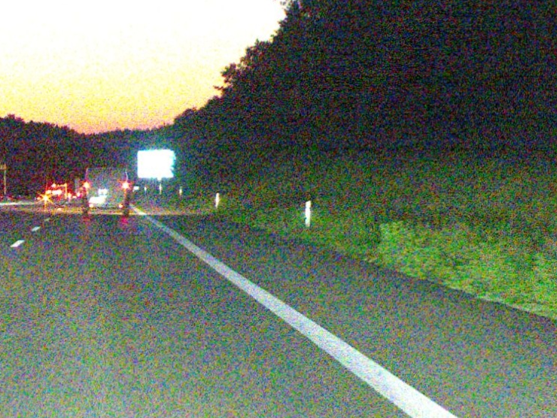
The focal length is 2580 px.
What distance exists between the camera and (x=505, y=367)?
21.0 metres

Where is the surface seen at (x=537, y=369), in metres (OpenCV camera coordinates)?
(2.10, 1.29, 21.11)

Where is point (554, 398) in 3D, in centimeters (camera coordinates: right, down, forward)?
(193, 131, 1823)

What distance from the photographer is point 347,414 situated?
16702 millimetres

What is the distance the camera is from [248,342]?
23.8 m

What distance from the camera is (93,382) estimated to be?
62.0 feet

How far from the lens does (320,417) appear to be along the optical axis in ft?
54.1

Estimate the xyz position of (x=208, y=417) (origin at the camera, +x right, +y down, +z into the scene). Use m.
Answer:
(-0.44, 1.31, 16.29)

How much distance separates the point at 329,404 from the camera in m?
17.5

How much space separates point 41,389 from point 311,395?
75.8 inches

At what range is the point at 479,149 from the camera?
8002 centimetres

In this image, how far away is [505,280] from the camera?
118ft

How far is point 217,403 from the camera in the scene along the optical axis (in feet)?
56.6

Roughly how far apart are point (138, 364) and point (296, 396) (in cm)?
314
